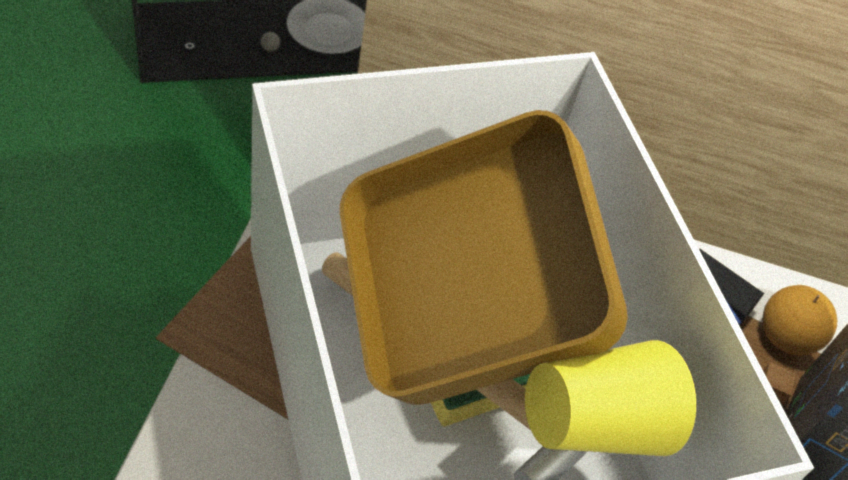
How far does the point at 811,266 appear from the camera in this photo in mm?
1442

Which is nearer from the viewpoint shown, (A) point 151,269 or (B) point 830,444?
(B) point 830,444

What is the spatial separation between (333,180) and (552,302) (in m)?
0.256

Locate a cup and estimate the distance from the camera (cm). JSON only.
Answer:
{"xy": [613, 401], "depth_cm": 72.3}

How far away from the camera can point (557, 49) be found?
1.280 metres

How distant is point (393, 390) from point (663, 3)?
24.76 inches

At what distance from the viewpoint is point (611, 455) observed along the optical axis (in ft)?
2.958

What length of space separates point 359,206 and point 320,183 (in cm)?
8.1

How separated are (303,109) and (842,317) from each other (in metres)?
0.591

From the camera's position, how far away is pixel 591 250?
2.560ft

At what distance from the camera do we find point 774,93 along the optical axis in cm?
123.8

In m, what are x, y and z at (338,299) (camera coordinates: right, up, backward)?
(-0.081, -0.056, -0.961)

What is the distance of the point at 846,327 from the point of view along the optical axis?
0.900 metres

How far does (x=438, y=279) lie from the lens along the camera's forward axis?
32.48 inches

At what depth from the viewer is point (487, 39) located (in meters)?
1.299

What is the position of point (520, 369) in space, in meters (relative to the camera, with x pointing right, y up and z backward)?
(0.072, -0.096, -0.757)

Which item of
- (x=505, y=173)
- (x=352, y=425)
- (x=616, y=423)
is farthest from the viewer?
(x=352, y=425)

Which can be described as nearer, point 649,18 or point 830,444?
point 830,444
